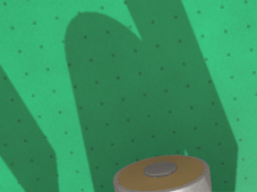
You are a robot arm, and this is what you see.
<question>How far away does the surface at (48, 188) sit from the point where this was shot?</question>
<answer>12.5 cm</answer>
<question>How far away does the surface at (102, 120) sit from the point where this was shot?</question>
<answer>11.9 cm</answer>
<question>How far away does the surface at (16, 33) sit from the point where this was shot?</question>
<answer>11.7 cm</answer>
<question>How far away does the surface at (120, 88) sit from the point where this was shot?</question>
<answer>11.7 cm</answer>
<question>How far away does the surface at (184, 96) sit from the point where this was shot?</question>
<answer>11.6 cm</answer>
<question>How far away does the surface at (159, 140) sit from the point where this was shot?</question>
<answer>11.9 cm</answer>
